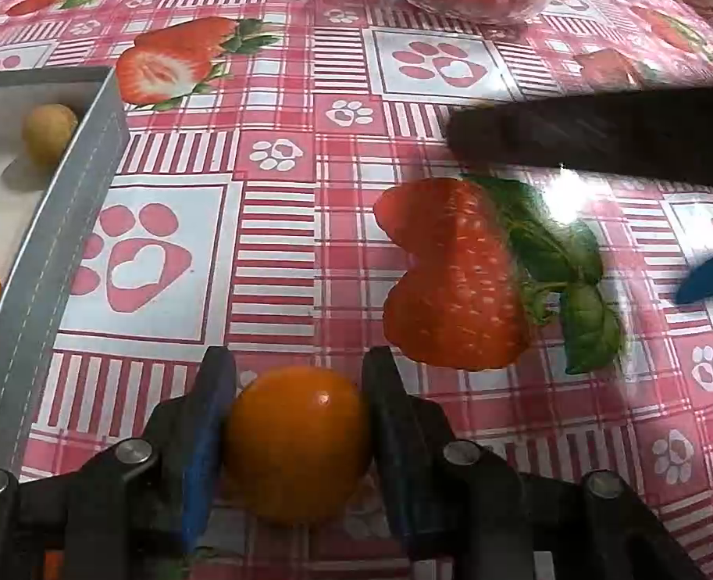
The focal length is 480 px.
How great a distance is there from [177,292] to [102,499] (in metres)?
0.085

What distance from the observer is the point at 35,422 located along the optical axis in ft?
0.364

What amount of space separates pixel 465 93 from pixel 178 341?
0.167 meters

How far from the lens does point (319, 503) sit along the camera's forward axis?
92 mm

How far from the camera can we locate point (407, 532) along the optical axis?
69 millimetres

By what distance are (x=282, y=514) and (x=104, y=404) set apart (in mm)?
61

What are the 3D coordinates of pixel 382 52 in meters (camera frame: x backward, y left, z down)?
(-0.221, -0.015, -0.118)

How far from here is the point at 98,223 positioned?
14.9cm

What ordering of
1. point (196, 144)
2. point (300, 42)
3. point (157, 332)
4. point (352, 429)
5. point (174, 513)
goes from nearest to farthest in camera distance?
1. point (174, 513)
2. point (352, 429)
3. point (157, 332)
4. point (196, 144)
5. point (300, 42)

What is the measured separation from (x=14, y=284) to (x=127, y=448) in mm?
57

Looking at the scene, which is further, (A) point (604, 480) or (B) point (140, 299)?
(B) point (140, 299)

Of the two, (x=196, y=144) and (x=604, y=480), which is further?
(x=196, y=144)

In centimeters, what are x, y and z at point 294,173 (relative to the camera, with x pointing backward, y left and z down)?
(-16.9, 2.2, -4.2)

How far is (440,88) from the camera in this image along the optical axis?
8.17 inches

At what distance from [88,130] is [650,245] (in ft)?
0.690

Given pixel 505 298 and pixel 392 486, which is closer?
pixel 392 486

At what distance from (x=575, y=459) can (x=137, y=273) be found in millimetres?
143

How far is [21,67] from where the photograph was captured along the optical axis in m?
0.200

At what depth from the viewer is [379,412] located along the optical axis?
0.309ft

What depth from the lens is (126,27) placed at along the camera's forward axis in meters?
0.223

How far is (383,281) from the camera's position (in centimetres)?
14.8

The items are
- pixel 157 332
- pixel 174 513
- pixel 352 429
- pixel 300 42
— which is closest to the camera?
pixel 174 513

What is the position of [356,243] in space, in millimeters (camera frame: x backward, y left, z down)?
(-155, 0, -15)
